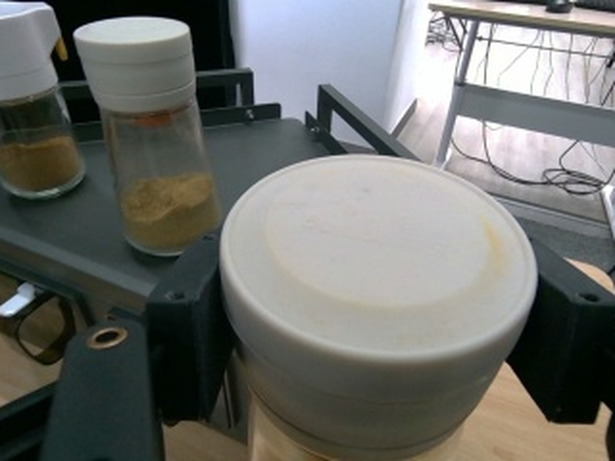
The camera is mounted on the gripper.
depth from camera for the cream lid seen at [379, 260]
Approximately 7.4 cm
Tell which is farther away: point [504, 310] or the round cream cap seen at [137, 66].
The round cream cap seen at [137, 66]
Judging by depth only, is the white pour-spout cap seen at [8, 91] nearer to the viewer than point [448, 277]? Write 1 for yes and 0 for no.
0
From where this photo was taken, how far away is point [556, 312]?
Approximately 7.3 cm
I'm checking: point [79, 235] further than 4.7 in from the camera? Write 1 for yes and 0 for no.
1
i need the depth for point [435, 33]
Approximately 372.5 cm
